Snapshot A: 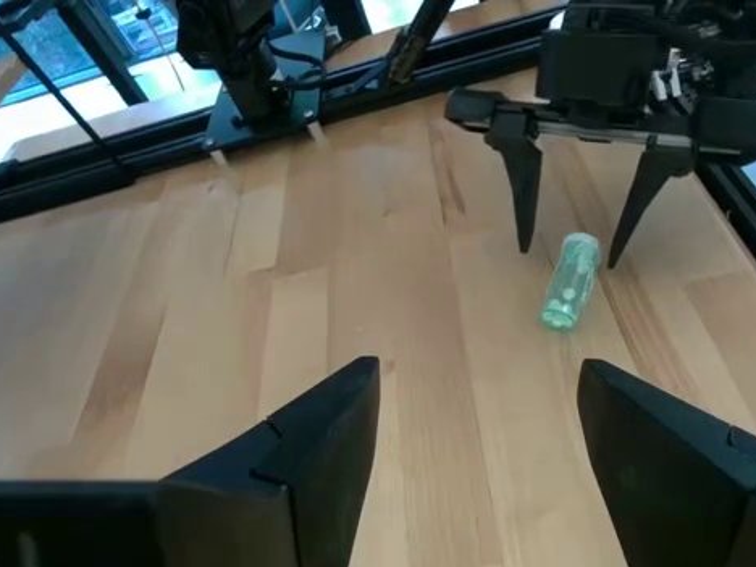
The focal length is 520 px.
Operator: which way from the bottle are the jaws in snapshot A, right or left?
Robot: left
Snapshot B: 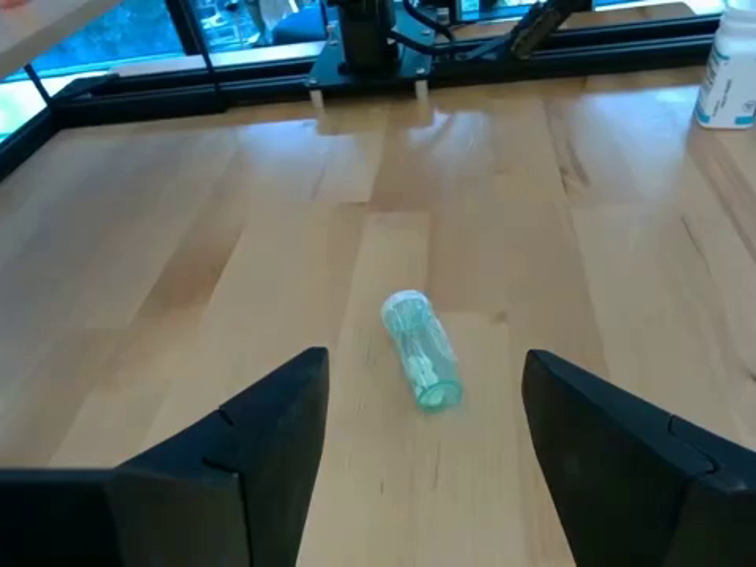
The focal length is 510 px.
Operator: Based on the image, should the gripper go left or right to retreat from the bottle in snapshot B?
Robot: left
